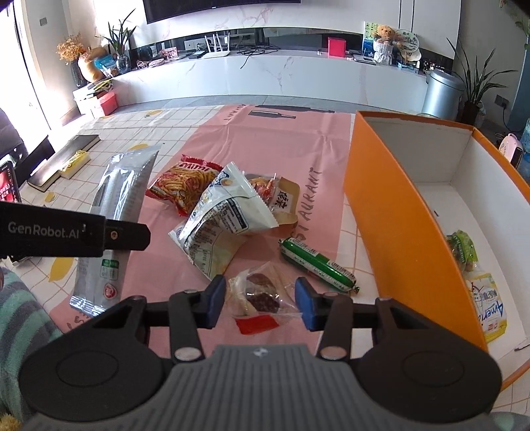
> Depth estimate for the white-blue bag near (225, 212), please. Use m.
Along the camera's viewing axis, the white-blue bag near (225, 212) is 0.232 metres out.
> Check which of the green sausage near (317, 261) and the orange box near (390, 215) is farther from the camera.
Measured from the camera, the farther of the green sausage near (317, 261) and the orange box near (390, 215) is the green sausage.
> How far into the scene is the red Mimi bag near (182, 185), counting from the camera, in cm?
The range from the camera to the red Mimi bag near (182, 185) is 28.4 centimetres.
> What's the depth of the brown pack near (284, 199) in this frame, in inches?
From the lens, the brown pack near (284, 199) is about 12.1 inches away.
